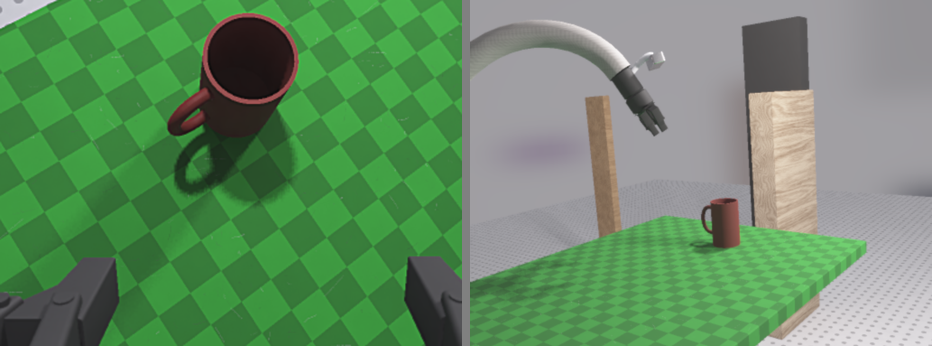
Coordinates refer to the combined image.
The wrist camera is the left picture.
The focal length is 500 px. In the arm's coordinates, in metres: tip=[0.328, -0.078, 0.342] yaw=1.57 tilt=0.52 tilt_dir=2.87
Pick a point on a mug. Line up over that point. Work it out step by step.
Mug: at (244, 71)
Spot straight below the gripper: (210, 259)
Offset right in the image ≈ 0.025 m
Offset up in the image ≈ 0.163 m
Image right, in the arm's axes = (cos(yaw), sin(yaw)) = (cos(1.57), sin(1.57)) = (0.001, 1.000)
Image up, in the arm's axes = (-sin(yaw), cos(yaw)) = (-1.000, 0.001)
Move = offset right × image right + offset up × image up = 0.025 × (0.001, 1.000) + 0.163 × (-1.000, 0.001) = (-0.163, 0.025) m
Goal = tip + move = (0.328, -0.078) + (-0.163, 0.025) = (0.165, -0.053) m
Length of the move = √((-0.163)² + 0.025²) = 0.165 m
Lined up to begin with (within 0.02 m)? 0.165 ≥ 0.02, so no
